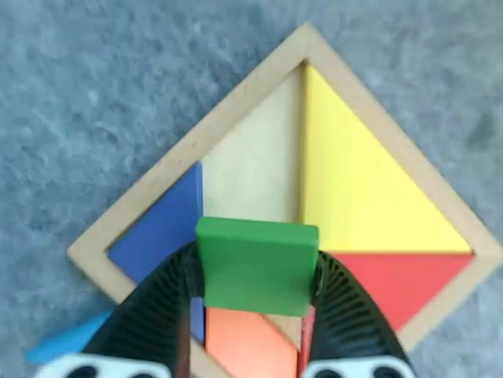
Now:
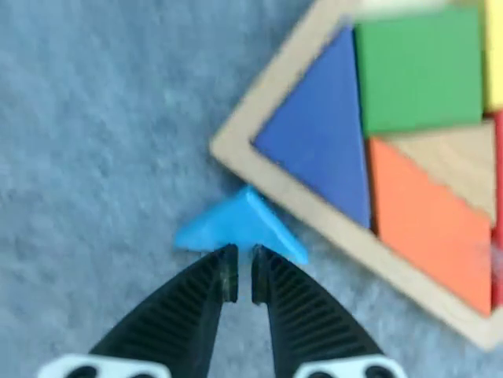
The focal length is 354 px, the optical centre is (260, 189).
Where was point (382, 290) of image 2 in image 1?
out of view
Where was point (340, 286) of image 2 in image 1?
out of view
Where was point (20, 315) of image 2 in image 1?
out of view
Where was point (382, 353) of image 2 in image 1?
on the gripper
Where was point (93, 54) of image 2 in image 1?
out of view
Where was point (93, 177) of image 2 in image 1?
out of view
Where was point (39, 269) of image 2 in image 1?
out of view
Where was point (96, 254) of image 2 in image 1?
out of view
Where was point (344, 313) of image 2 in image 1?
on the gripper
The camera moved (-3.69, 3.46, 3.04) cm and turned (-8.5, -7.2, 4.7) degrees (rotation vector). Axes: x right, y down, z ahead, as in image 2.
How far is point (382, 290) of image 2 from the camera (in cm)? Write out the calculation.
Same point in image 1: out of view, so can't triangulate
Estimated depth ≈ 12.9 cm
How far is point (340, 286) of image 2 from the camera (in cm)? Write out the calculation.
Same point in image 1: out of view, so can't triangulate
Estimated depth ≈ 12.9 cm
